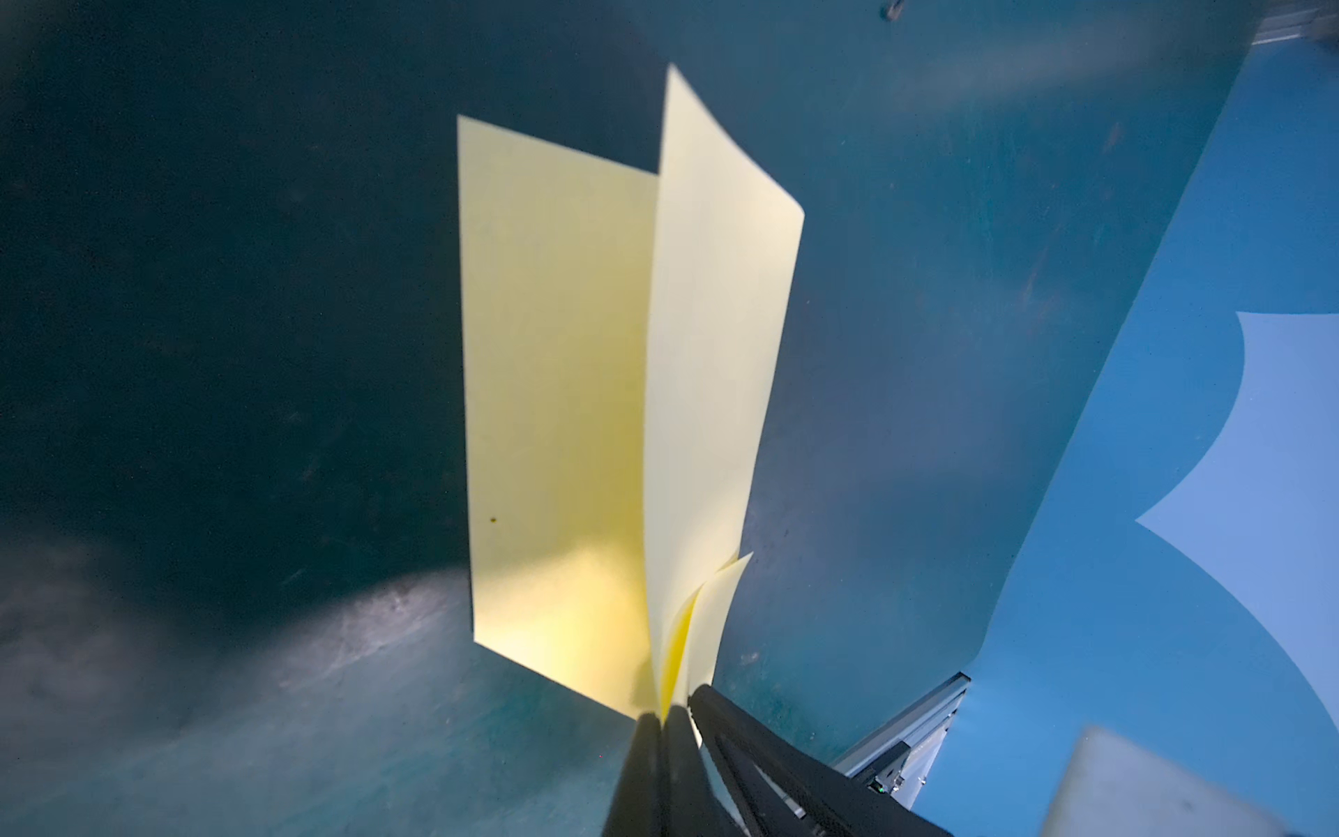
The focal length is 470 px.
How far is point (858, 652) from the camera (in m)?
0.29
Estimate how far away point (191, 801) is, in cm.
9.3
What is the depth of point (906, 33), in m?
0.14
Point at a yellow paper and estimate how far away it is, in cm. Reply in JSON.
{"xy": [555, 207], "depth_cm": 9.5}
